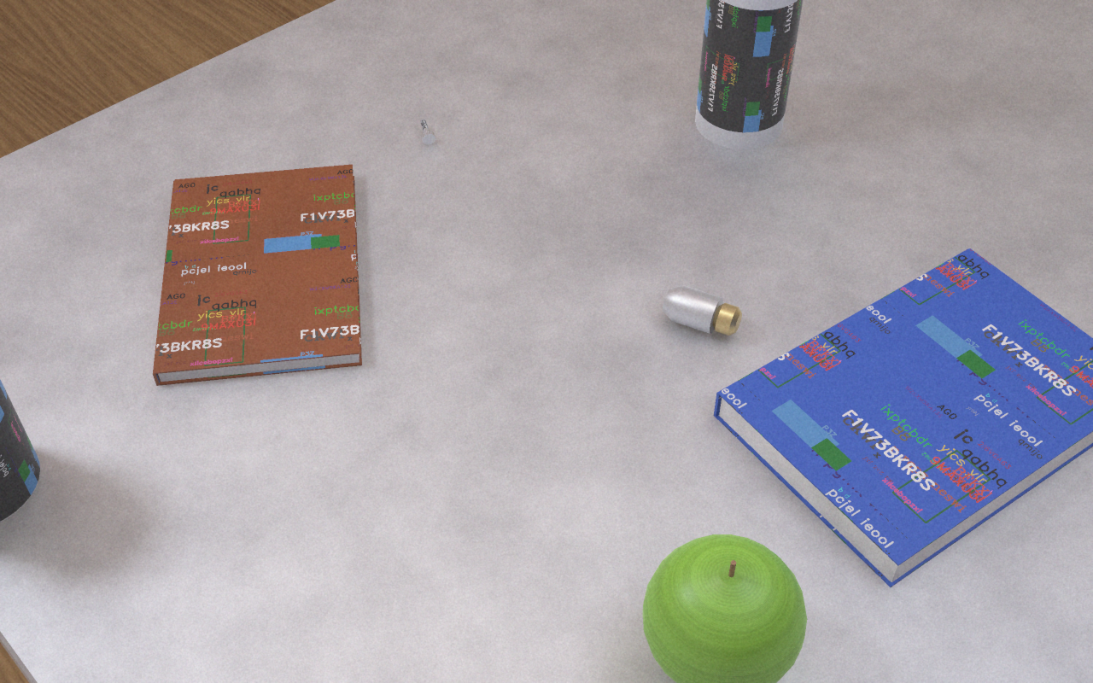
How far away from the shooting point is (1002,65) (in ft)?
3.17

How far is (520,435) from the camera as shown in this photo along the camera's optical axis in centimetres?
72.7

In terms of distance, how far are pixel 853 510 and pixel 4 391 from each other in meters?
0.44

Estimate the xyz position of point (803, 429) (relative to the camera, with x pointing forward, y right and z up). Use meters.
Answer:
(0.701, 0.141, -0.048)

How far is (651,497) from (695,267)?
0.603 ft

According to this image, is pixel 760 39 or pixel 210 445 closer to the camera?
pixel 210 445

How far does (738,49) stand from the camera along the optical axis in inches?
33.17

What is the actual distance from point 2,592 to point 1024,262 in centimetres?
63.3

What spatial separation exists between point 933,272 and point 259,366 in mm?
411

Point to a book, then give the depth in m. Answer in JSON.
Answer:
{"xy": [921, 411], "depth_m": 0.710}

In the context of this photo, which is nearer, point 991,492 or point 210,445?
point 991,492

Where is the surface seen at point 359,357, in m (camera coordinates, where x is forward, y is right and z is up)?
(0.767, -0.112, -0.009)

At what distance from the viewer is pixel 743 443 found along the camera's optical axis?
721mm

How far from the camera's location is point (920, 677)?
0.62m

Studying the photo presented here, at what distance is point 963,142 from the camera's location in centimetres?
90.4

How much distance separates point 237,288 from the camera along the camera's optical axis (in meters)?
0.79

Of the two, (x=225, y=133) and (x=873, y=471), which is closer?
(x=873, y=471)

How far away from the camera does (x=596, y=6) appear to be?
1.02 meters
